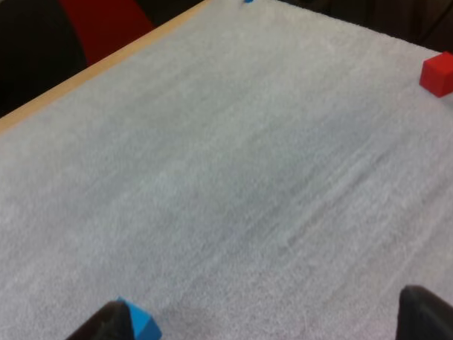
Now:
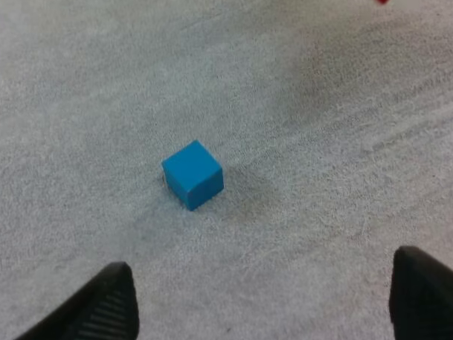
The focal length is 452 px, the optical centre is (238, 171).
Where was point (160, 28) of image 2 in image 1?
[61, 195]
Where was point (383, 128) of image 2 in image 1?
[291, 222]
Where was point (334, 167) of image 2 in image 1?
[260, 275]
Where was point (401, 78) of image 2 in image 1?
[292, 171]
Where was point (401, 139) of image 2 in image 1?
[310, 227]
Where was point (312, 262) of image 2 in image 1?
out of view
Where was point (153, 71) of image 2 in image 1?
[64, 239]
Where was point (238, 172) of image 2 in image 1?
[172, 314]
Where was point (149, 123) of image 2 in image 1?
[72, 294]
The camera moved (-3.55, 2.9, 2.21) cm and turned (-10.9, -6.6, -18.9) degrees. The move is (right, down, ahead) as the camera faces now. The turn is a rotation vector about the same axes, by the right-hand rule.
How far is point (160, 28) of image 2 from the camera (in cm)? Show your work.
In image 1: (61, 195)
Lens distortion: small
Corrected for the turn = (61, 195) rotated by (10.9, 6.6, 18.9) degrees = (131, 61)
Disparity in y = 61 - 28 = 33 px
Pixels from centre = 61 - 171 = -110 px
Depth = (focal length * move down - pixels from centre * move ahead) / disparity = (452 * 2.9 - (-110) * 2.21) / 33 = (1310.8 - (-243.1)) / 33 = 1553.9 / 33 = 47.1 cm
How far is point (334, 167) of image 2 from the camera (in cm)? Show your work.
In image 1: (260, 275)
Lens distortion: small
Corrected for the turn = (260, 275) rotated by (10.9, 6.6, 18.9) degrees = (290, 199)
Disparity in x = 290 - 334 = -44 px
Pixels from centre = 290 - 238 = 52 px
Depth = (focal length * move right - pixels from centre * move ahead) / disparity = (452 * (-3.55) - 52 * 2.21) / (-44) = (-1604.6 - 114.92) / (-44) = -1719.52 / (-44) = 39.1 cm
